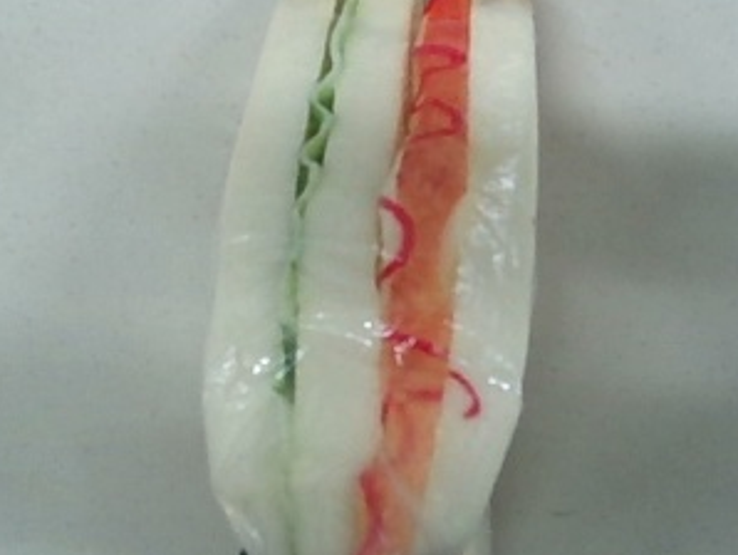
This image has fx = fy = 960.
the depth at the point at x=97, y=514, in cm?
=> 24.0 cm
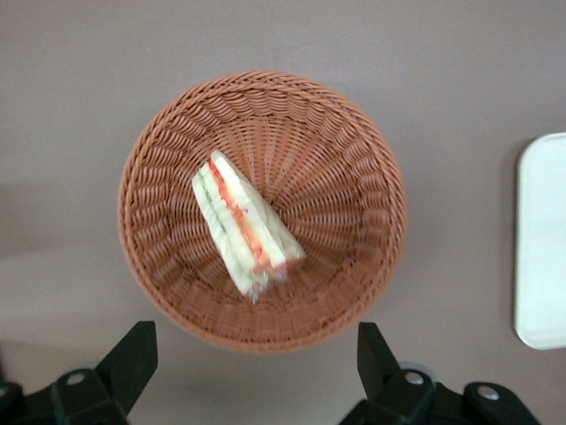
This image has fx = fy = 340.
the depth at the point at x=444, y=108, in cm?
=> 37.8 cm
